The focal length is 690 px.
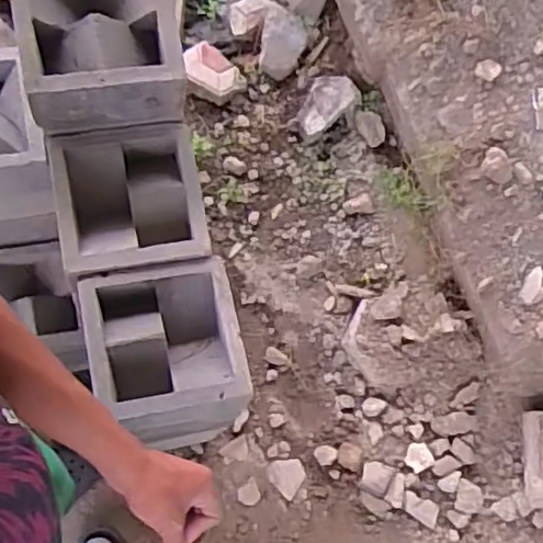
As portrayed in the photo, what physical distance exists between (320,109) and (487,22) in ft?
1.391

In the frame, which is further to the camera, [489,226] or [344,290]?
[344,290]

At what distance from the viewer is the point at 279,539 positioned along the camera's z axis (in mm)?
1475

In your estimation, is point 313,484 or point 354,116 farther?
point 354,116

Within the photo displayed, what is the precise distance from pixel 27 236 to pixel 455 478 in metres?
1.050

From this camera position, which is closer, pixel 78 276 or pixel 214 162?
pixel 78 276

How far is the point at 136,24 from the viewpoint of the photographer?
897 millimetres

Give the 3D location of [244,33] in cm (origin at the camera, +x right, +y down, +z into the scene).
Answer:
(-6.8, -57.9, 171.9)

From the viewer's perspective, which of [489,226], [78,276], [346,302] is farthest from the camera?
[346,302]

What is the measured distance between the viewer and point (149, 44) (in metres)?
0.899

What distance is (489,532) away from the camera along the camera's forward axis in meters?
1.518

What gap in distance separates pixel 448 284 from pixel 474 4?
1.929 ft

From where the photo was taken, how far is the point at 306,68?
172.7cm

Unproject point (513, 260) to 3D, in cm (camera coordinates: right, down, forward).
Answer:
(50.8, -2.2, 146.3)

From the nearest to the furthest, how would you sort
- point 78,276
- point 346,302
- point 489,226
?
point 78,276 → point 489,226 → point 346,302

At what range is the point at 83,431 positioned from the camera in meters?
0.570

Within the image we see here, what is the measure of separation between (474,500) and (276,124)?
3.277 ft

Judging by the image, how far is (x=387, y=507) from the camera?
4.954 feet

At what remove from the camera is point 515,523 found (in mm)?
1529

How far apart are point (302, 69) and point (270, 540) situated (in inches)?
43.73

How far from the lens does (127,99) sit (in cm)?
90.6

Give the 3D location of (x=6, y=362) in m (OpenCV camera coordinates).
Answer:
(-0.203, 0.070, 0.521)

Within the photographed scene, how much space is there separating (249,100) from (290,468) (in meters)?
0.887
